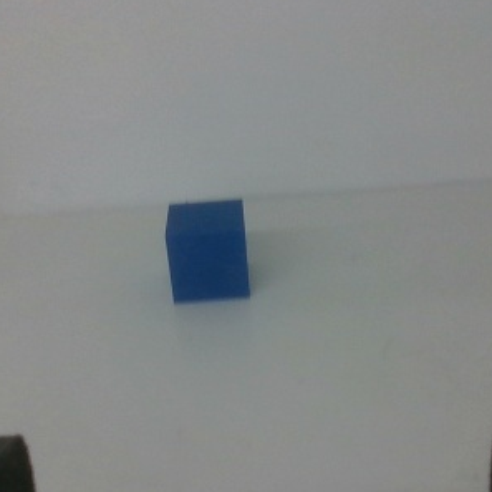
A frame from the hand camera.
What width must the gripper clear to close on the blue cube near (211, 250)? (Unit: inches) 1.9
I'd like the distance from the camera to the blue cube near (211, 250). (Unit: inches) 18.7
